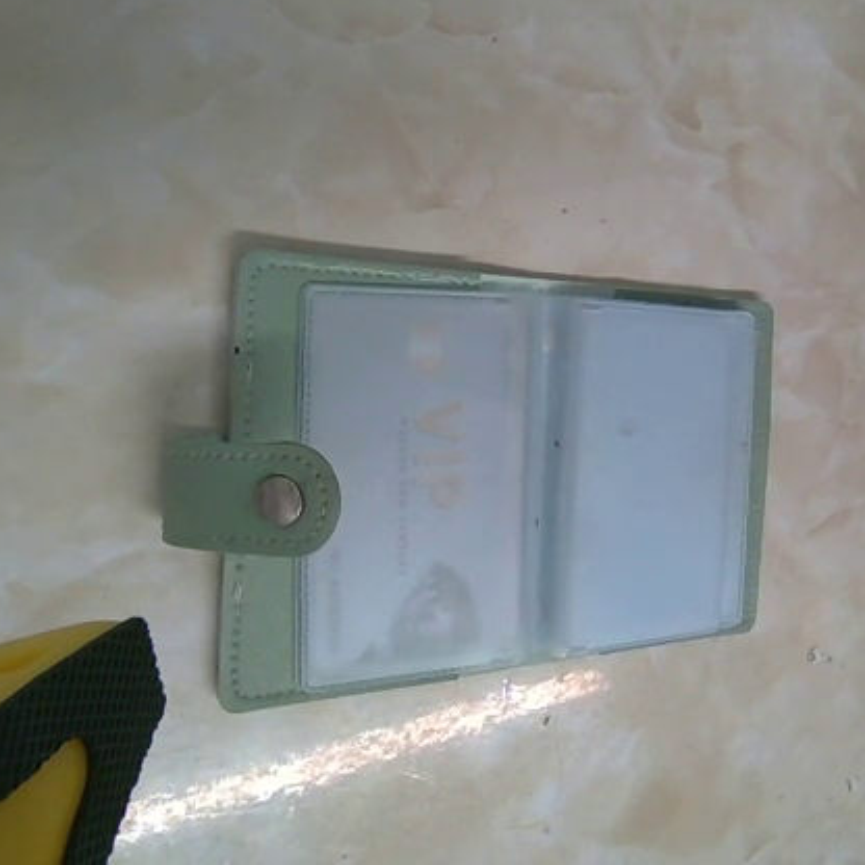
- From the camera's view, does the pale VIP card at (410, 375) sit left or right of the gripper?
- Left.
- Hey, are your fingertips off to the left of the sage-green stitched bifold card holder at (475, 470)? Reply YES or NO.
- NO.
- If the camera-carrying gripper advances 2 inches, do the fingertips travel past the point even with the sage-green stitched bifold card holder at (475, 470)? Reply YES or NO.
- NO.
